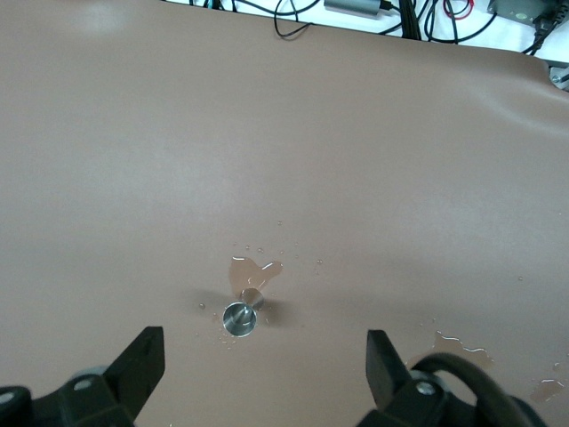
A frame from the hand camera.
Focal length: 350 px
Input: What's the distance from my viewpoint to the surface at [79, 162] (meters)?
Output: That's 0.60 meters.
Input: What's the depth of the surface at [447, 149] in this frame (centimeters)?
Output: I'd say 59 centimeters.
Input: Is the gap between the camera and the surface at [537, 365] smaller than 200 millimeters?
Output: No
